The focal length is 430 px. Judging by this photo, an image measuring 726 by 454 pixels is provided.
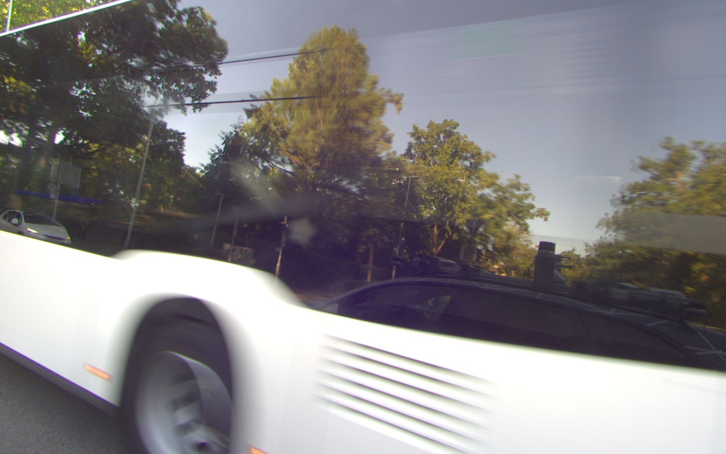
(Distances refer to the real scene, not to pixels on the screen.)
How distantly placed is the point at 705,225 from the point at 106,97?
476cm

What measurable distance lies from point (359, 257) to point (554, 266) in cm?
71

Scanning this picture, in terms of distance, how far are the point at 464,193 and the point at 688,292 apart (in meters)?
0.74

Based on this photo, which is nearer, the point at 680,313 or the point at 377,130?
the point at 680,313

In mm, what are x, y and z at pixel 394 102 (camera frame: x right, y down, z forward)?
(124, -482, 1756)

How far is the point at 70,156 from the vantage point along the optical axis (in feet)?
15.1

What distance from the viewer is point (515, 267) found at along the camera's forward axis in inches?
56.7

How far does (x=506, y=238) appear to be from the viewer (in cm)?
141

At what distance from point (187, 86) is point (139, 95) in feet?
9.02

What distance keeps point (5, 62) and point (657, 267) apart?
190 inches

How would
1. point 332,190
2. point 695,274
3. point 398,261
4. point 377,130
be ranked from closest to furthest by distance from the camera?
point 695,274 → point 398,261 → point 377,130 → point 332,190

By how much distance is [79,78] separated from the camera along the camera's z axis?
3131 mm

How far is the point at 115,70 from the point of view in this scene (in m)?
2.76

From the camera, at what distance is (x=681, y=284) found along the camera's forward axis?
4.11ft

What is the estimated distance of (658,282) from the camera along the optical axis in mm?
1249

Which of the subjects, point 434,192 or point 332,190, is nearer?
point 434,192

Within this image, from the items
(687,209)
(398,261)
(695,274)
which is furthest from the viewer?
(398,261)

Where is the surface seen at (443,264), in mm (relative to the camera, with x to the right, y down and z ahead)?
(289, 131, 1560)

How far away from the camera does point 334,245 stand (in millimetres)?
1696

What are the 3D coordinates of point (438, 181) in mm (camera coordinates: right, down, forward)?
(278, -161, 1615)

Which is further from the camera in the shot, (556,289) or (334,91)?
(334,91)

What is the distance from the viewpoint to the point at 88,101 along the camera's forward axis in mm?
5202

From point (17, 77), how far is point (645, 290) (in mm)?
4420
